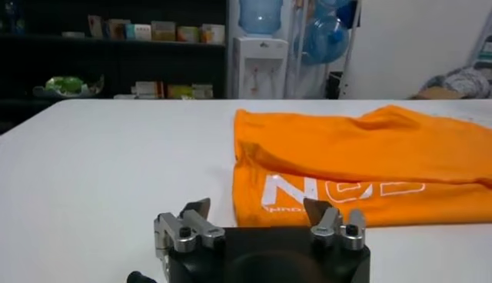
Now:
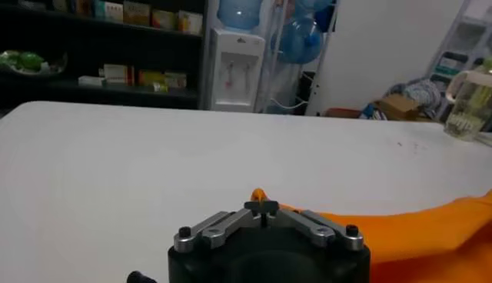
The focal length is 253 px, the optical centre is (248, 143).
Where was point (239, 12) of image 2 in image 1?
[260, 17]
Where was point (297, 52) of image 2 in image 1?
[322, 51]
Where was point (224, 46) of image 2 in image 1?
[248, 52]
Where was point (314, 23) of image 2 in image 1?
[338, 20]
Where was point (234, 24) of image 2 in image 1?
[256, 30]
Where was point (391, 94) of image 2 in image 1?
[429, 87]
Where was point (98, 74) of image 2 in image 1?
[131, 92]
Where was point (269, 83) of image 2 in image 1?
[295, 87]
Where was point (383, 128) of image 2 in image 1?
[428, 106]
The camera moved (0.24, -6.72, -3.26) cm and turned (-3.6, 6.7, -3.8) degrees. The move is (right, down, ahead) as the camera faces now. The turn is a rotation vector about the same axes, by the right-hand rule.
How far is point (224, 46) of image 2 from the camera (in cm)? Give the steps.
Same point in image 1: (248, 52)
Lens distortion: small
Without the rotation = (248, 52) rotated by (3.6, -6.7, 3.8) degrees = (225, 32)
Shift in y = 32 - 46 = -14 px
Pixels from centre = 32 - 143 = -111 px
Depth = (focal length × move down - pixels from centre × move ahead) / shift = (253 × (-6.72) - (-111) × (-3.26)) / (-14) = (-1700.16 - 361.86) / (-14) = -2062.02 / (-14) = 147.3 cm
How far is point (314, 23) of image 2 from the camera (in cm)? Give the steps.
Same point in image 1: (338, 20)
Lens distortion: small
Without the rotation = (338, 20) rotated by (3.6, -6.7, 3.8) degrees = (316, 10)
Shift in y = 10 - 23 = -13 px
Pixels from centre = 10 - 143 = -133 px
Depth = (focal length × move down - pixels from centre × move ahead) / shift = (253 × (-6.72) - (-133) × (-3.26)) / (-13) = (-1700.16 - 433.58) / (-13) = -2133.74 / (-13) = 164.1 cm
